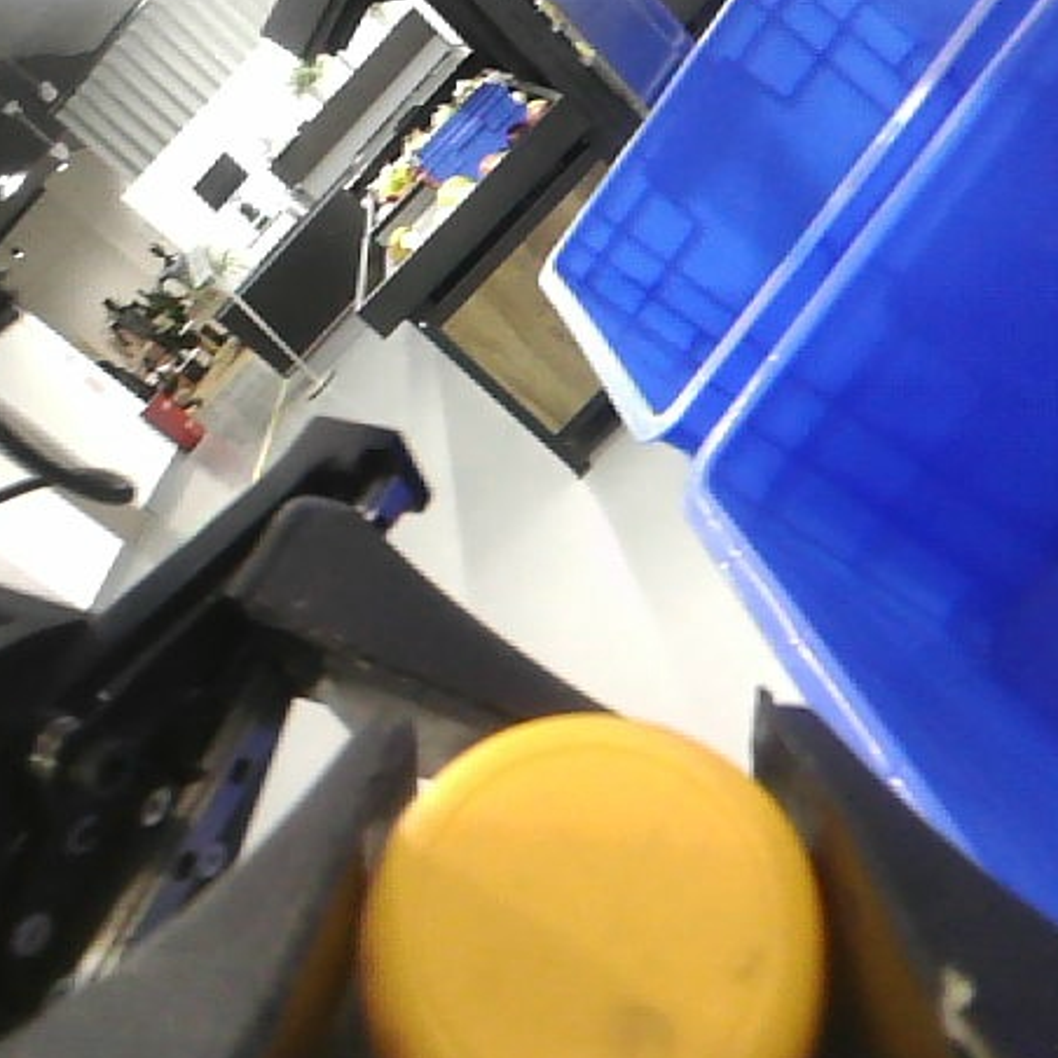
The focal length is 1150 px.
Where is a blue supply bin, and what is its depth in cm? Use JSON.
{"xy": [1031, 579], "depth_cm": 50.9}
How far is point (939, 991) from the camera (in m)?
0.07
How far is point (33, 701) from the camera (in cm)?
15.7
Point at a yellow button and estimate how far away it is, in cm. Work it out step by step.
Location: (595, 902)
Endpoints: (371, 892), (815, 892)
Apparent size = 815 - 371 = 444 px
Actual size ≈ 3.4 cm
Depth = focal length · actual size / apparent size = 1150 · 3.4 / 444 = 8.8 cm
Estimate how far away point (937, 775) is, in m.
0.29
